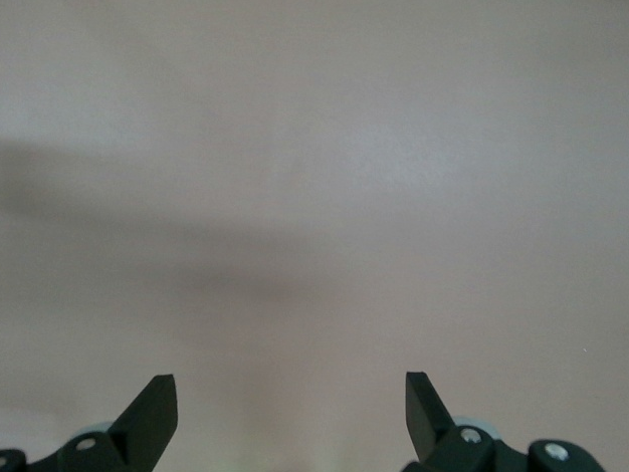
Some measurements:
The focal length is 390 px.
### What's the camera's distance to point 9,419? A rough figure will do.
75 cm

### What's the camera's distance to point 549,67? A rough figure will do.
60 cm

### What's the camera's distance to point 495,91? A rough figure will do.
61 cm

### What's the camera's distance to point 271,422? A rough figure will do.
72 cm

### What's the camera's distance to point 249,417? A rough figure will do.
72 cm

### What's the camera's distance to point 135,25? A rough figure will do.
64 cm

